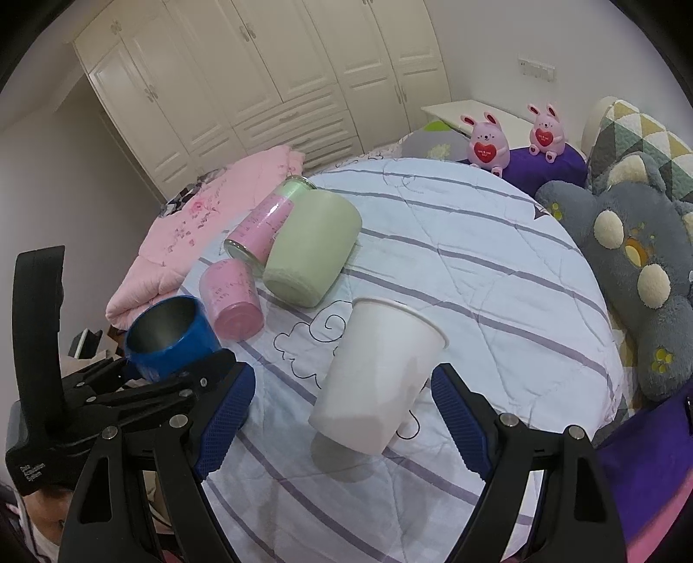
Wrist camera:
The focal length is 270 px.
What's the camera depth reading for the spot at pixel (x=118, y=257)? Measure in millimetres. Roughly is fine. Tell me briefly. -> Maybe 2086 millimetres.
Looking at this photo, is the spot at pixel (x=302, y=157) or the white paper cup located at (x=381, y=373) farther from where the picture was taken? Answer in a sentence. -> The spot at pixel (x=302, y=157) is the more distant one.
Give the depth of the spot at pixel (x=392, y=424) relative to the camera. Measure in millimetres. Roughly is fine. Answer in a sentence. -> I'd say 142 millimetres.
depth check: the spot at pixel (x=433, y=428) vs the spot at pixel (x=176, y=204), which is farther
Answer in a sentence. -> The spot at pixel (x=176, y=204) lies farther out.
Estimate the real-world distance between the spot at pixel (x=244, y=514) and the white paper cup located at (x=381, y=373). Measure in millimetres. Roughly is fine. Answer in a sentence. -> That's roughly 167 millimetres.
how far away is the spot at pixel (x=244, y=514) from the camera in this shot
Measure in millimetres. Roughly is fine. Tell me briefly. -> Around 151 millimetres.
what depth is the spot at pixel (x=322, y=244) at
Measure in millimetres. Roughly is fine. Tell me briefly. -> Estimated at 242 millimetres.
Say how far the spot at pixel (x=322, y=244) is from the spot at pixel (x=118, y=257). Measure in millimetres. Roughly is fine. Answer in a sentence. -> I'd say 3021 millimetres.
